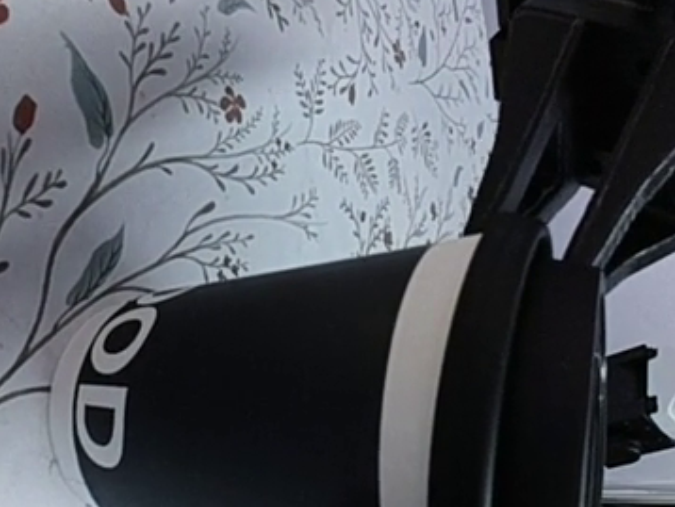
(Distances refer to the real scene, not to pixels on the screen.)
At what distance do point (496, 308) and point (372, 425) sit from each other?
0.026m

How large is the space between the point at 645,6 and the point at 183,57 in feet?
0.470

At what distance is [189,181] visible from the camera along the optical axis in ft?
0.651

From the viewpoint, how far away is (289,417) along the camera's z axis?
4.11 inches

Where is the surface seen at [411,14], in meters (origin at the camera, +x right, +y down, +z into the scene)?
(0.046, -0.154, 0.392)

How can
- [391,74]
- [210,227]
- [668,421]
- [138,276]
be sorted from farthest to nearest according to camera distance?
1. [668,421]
2. [391,74]
3. [210,227]
4. [138,276]

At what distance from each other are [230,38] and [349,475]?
17.2 centimetres

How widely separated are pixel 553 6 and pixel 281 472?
14.3cm

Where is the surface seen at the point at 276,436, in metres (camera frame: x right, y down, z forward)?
(-0.010, 0.031, 0.105)

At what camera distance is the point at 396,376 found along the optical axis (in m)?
0.096

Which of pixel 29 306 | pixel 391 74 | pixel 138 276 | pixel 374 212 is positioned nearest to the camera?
pixel 29 306

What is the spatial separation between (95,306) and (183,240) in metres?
0.041

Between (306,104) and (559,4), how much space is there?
12.6cm

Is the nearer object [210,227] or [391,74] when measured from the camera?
[210,227]

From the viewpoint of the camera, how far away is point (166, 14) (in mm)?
189

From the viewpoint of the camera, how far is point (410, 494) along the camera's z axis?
90 millimetres

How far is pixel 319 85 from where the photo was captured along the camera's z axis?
0.913ft

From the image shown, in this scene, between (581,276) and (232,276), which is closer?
(581,276)

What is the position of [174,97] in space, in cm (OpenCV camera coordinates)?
(-5.1, -4.9, 19.3)

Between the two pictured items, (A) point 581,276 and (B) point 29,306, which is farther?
(B) point 29,306

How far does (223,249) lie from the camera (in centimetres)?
21.3

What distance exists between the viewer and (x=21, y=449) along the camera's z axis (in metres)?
0.137

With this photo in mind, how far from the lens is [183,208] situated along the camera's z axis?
19.6cm
